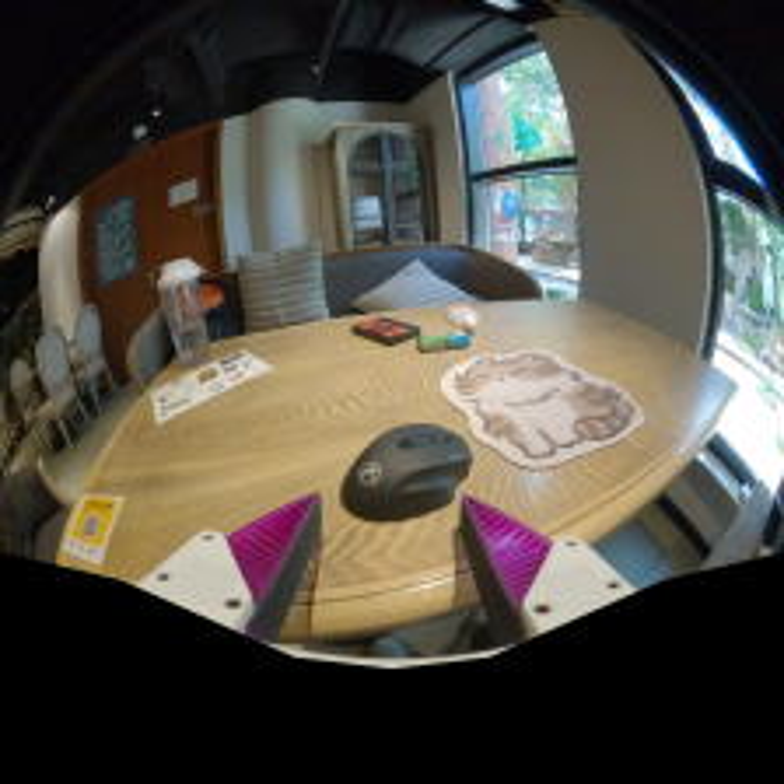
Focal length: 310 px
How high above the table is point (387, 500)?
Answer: 18 millimetres.
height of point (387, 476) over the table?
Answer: 31 millimetres.
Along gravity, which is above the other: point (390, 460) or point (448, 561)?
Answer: Point (390, 460).
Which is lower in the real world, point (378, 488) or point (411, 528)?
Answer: Point (411, 528).
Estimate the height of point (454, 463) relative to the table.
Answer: 23 millimetres.
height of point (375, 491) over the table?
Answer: 23 millimetres.
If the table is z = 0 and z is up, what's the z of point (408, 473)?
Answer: 32 millimetres.
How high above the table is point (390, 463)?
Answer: 35 millimetres.
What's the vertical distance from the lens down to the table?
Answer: 195 millimetres.
